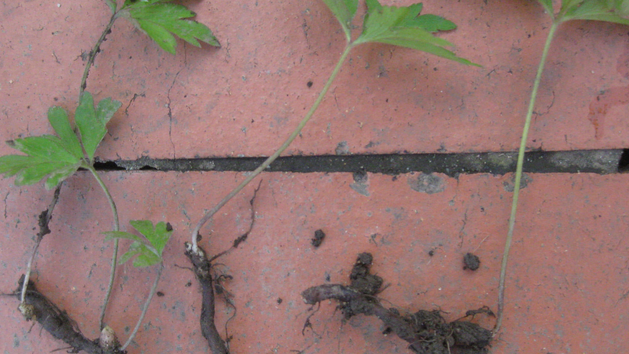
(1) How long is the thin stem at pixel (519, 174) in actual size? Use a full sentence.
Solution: From one end to the other, the thin stem at pixel (519, 174) is roughly 9.2 cm.
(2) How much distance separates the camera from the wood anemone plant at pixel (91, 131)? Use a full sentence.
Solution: In this image, the depth of the wood anemone plant at pixel (91, 131) is roughly 16.8 cm.
